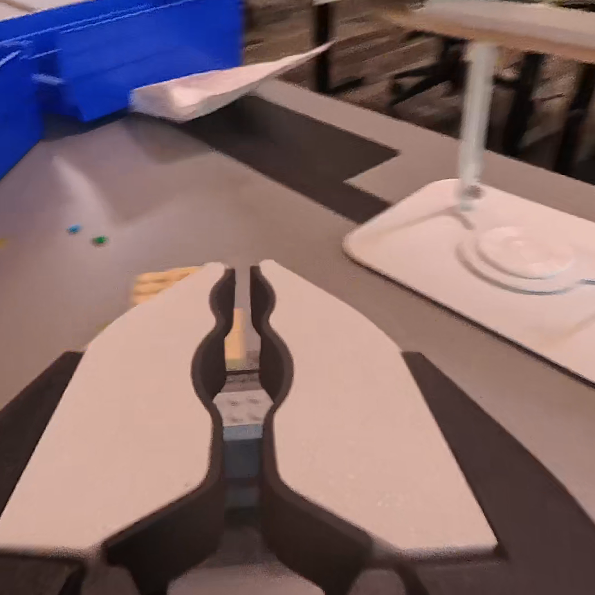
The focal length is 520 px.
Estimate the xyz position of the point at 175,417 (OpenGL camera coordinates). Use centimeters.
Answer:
(-2.0, -1.9, -8.0)

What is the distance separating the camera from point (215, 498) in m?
0.073

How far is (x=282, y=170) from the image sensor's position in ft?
1.742

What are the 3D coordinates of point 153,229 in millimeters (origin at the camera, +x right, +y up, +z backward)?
(-132, 61, -450)

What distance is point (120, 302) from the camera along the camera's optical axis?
0.372 meters

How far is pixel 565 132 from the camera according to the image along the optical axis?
1896mm

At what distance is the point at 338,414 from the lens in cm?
8.4

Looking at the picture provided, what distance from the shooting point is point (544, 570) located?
6.5 cm

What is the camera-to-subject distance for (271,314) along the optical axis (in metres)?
0.105

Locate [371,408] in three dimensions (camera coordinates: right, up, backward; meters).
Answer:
(0.011, -0.018, -0.086)

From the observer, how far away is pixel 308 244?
1.414 ft

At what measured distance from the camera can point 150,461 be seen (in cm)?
7.2
